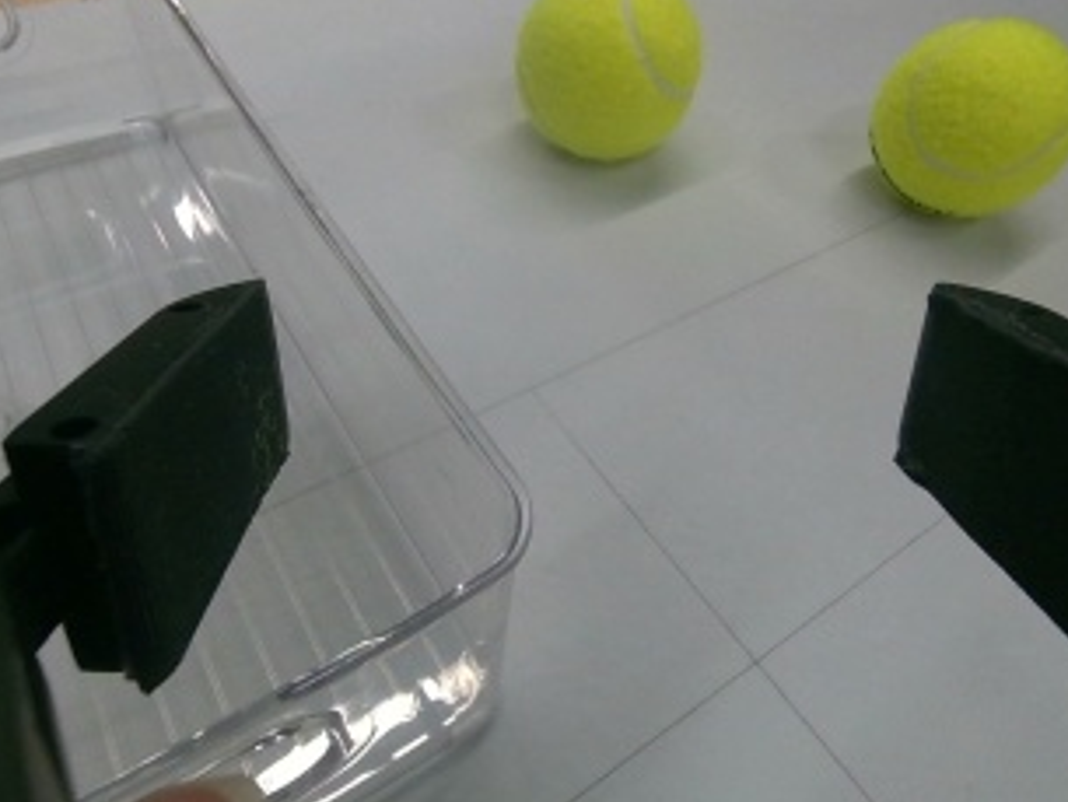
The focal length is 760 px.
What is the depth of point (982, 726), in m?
0.165
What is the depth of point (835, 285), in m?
0.255
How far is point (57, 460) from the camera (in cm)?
6.4
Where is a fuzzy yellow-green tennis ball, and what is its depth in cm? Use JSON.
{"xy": [982, 99], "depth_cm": 24.0}
